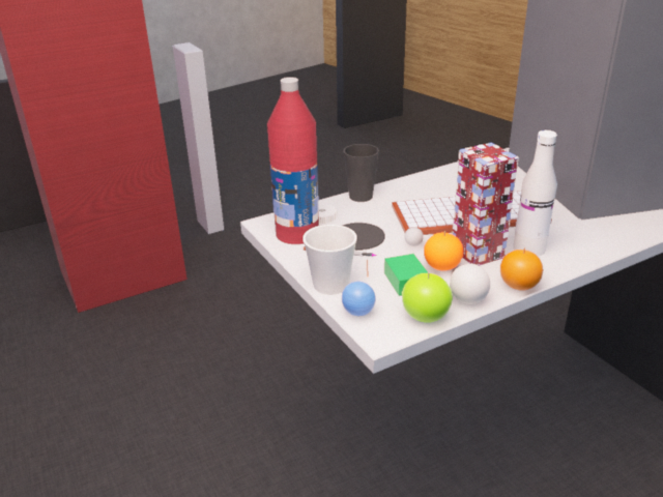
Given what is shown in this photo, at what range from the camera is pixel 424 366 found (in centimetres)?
209.6

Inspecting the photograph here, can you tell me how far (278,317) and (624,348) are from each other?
1.14 m

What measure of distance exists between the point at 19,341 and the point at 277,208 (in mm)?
1438

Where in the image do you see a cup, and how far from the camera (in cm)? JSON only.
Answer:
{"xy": [361, 171], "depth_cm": 137.8}

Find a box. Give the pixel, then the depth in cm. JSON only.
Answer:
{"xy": [402, 270], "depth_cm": 112.9}

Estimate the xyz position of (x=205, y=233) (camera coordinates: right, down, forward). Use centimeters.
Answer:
(-54.8, -6.5, 285.7)

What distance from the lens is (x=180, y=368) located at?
2111 millimetres

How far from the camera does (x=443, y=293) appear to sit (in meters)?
1.02

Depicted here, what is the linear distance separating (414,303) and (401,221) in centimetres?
33.3

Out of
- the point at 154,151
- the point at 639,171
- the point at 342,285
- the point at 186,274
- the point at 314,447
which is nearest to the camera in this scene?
the point at 342,285

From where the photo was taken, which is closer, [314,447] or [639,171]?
[639,171]

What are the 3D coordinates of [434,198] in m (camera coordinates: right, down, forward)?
(0.221, -0.108, 1.405)

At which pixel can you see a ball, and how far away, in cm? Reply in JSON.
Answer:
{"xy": [358, 298], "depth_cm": 104.2}

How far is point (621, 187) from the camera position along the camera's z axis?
1.32 meters

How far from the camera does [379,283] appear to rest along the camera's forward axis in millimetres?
1158

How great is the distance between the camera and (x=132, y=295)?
245.4 centimetres

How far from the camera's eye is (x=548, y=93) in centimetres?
139.2

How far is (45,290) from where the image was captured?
2.50 m

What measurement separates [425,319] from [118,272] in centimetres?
163.6

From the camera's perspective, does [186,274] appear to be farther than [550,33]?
Yes
